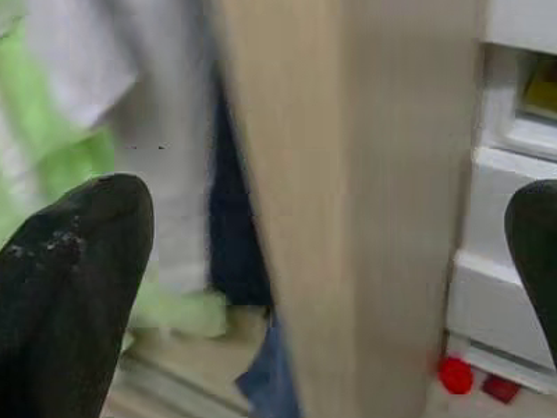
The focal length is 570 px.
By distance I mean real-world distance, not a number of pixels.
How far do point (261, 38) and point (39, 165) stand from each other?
0.463 metres

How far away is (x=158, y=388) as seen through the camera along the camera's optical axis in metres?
0.824

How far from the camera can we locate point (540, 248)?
8.9 cm

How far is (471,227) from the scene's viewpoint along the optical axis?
58.6 cm

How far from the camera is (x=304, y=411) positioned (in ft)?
1.393

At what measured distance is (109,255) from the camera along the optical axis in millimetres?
80

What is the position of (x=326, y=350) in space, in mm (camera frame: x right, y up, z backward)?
(29, -83, -339)

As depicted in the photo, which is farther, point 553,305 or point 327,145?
point 327,145

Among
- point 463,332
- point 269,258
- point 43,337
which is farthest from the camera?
point 463,332

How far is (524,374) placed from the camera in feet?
2.488

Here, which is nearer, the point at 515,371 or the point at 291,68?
the point at 291,68

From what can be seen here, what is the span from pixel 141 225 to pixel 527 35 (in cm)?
38.2

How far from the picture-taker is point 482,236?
0.587 metres

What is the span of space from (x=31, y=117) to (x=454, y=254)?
1.527 ft

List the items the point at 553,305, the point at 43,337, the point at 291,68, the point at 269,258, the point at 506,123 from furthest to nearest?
the point at 506,123 > the point at 269,258 > the point at 291,68 > the point at 553,305 > the point at 43,337

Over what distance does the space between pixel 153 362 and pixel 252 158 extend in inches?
26.57

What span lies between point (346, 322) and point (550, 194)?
22.5cm

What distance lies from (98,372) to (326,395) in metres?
0.329

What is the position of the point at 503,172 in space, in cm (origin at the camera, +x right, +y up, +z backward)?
(20.8, 3.4, -51.5)

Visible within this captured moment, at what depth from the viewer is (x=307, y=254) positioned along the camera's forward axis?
0.275m

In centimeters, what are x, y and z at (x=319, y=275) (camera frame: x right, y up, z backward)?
(2.1, -3.3, -28.4)

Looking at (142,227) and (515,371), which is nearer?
(142,227)

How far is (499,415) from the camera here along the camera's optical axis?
2.676ft
